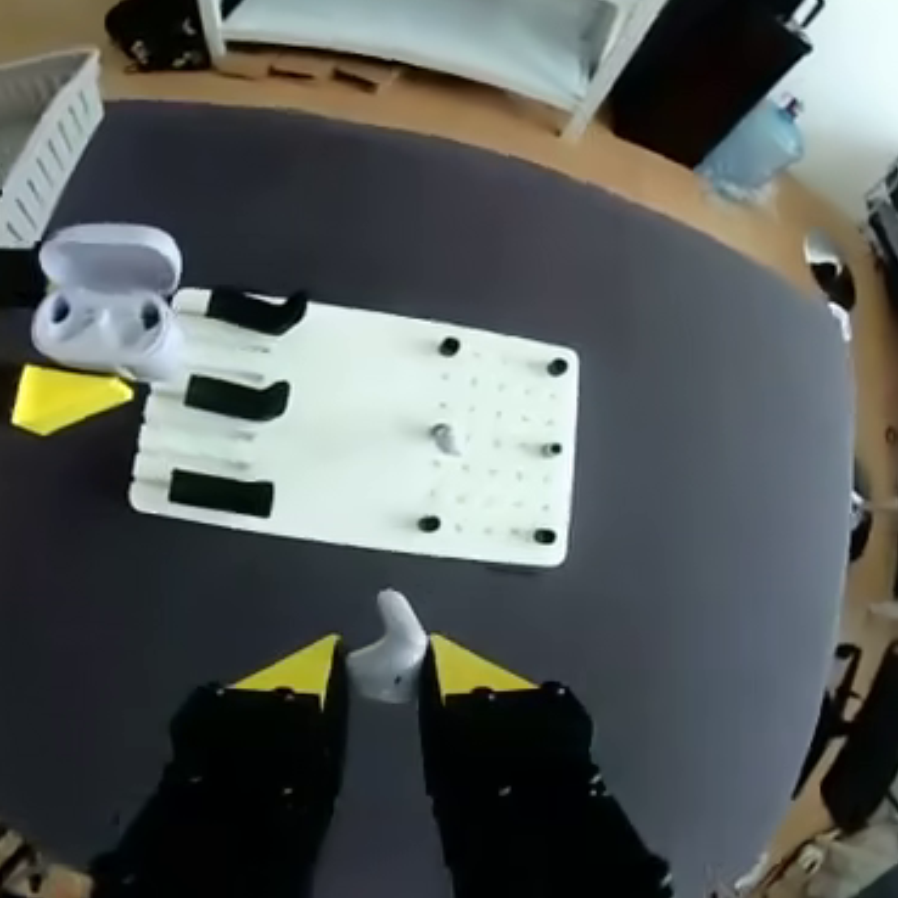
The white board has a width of 156 millimeters.
